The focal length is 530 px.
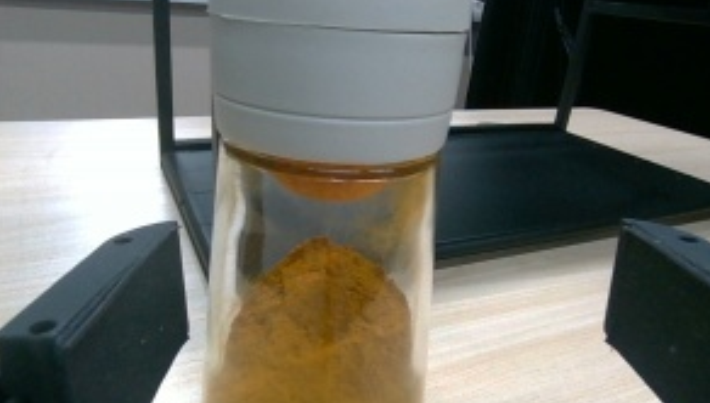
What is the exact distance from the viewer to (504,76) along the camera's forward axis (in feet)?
4.963

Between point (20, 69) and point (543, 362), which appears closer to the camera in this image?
point (543, 362)

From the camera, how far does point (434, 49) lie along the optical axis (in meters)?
0.099

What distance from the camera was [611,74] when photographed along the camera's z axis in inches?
51.42

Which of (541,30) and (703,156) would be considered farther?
(541,30)

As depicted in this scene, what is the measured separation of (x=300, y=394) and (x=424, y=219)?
4.9 centimetres

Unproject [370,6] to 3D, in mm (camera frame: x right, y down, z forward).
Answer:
(3, -33, 91)

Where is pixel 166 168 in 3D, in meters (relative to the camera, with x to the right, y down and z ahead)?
(-0.119, -0.021, 0.334)

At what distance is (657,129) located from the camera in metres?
0.597

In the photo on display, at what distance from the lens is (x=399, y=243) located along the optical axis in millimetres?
116

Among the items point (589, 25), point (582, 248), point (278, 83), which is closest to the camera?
point (278, 83)

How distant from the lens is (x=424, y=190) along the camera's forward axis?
0.117 m

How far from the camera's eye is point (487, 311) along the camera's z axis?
225 mm

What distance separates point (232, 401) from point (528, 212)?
0.221 meters

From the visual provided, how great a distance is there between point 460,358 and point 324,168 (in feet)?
0.395

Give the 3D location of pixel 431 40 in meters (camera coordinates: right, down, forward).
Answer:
(0.014, -0.030, 0.098)

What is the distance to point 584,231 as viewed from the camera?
296mm

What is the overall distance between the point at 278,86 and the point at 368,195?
0.092 ft

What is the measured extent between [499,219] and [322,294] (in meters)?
0.196

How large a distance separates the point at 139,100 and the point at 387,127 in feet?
4.697

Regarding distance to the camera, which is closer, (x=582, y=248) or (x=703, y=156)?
(x=582, y=248)

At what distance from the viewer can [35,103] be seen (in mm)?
1293

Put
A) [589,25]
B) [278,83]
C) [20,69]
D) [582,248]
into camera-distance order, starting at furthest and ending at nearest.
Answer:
1. [20,69]
2. [589,25]
3. [582,248]
4. [278,83]
